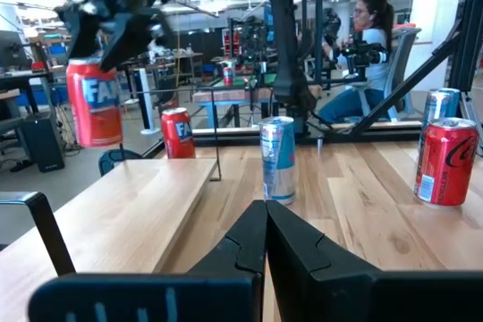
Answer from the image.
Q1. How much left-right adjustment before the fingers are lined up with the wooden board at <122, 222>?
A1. 16.3 centimeters to the left

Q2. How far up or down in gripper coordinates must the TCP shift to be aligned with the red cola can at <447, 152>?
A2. 6.3 centimeters down

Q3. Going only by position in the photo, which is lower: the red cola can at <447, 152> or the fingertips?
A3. the fingertips

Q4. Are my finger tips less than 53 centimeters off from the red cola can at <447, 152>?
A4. yes

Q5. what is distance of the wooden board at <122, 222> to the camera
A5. 37.2 centimeters

